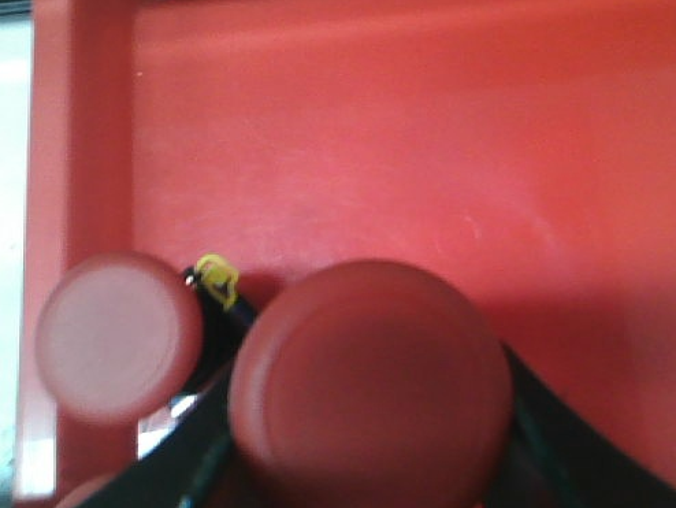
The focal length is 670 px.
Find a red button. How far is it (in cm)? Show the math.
Pixel: (370, 392)
Endpoints: (254, 473), (492, 337)
Size in pixels = √((492 - 254)² + (473 - 337)²) = 274 px
True size ≈ 3.4 cm
Distance = focal length × true size / size in pixels = 670 × 3.4 / 274 = 8.3 cm
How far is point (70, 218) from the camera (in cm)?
21.3
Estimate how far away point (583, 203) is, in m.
0.23
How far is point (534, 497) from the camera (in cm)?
7.9
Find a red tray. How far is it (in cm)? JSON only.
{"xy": [288, 91], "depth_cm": 25.0}
